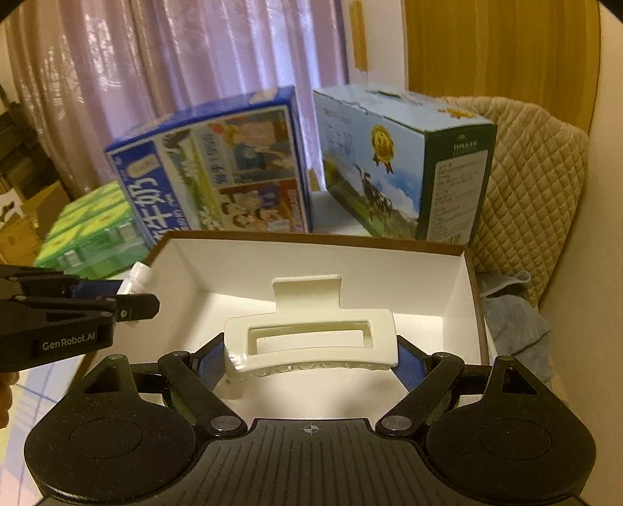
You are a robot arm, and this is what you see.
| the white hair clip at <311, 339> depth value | 5.3 inches |
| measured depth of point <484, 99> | 14.5 inches |
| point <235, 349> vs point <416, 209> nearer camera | Point <235, 349> |
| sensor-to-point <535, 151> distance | 15.9 inches |
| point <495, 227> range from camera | 20.2 inches |
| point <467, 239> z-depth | 15.0 inches |
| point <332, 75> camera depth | 41.3 inches |
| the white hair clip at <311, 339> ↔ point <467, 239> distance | 13.5 inches |
